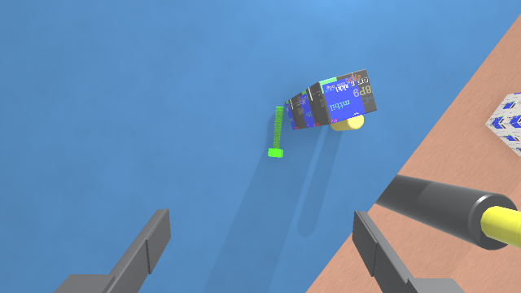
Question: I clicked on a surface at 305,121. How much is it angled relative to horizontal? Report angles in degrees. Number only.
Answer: 90

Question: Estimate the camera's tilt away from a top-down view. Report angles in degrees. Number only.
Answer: 7

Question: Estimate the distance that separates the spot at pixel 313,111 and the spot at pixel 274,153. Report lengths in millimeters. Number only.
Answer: 115

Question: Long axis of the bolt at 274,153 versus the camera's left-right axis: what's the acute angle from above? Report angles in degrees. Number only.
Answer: 85

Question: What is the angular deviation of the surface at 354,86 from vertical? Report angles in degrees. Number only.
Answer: 90

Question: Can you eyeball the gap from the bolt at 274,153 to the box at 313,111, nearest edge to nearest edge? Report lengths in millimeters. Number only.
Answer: 6

